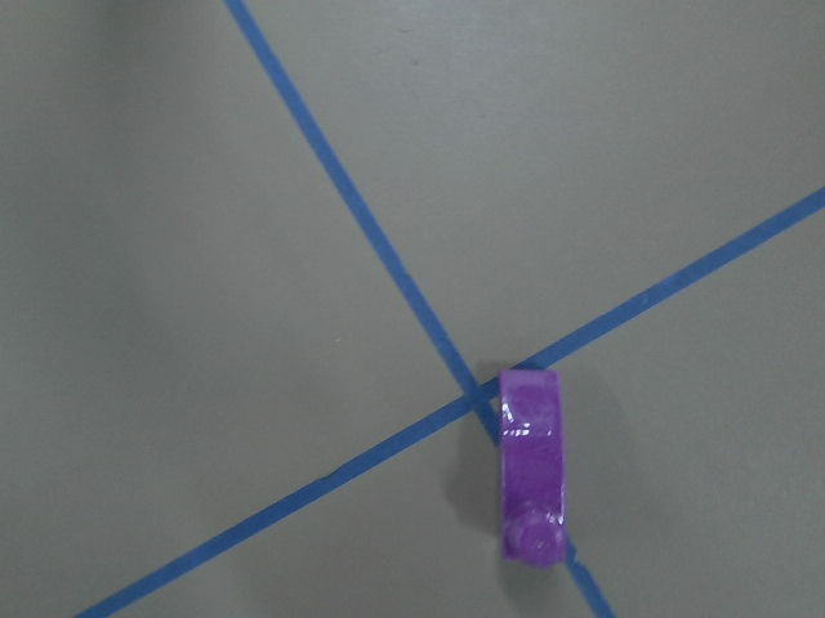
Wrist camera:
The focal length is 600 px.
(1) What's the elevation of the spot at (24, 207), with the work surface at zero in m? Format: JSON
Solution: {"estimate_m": 0.000}
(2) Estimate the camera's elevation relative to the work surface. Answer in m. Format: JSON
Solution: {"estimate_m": 0.342}
